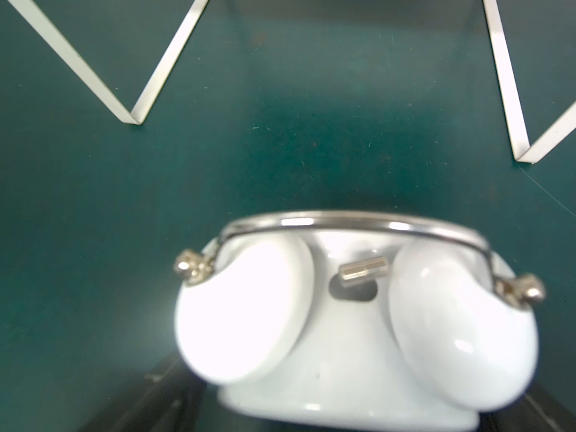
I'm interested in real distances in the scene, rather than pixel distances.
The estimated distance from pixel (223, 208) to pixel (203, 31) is 7.3in.
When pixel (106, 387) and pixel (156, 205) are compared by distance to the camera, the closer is pixel (106, 387).
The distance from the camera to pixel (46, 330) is 6.8in.
